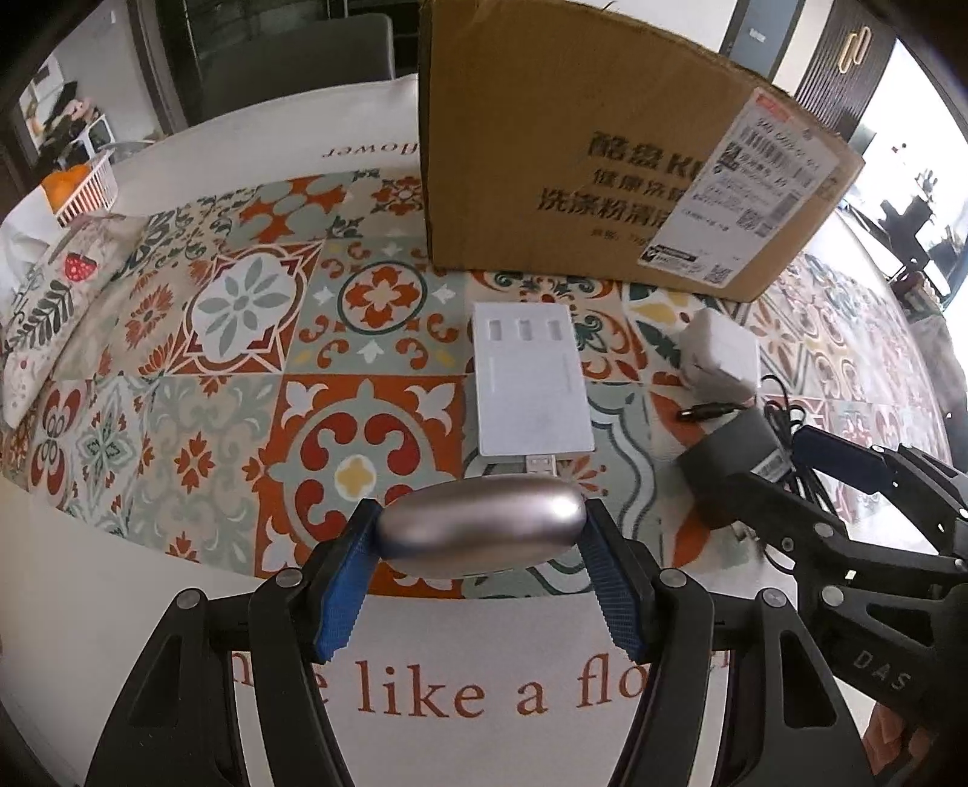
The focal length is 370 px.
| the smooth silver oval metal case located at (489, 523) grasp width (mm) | 26 |
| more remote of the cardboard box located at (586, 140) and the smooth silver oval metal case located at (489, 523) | cardboard box |
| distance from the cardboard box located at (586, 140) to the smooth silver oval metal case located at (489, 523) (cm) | 14.9 |
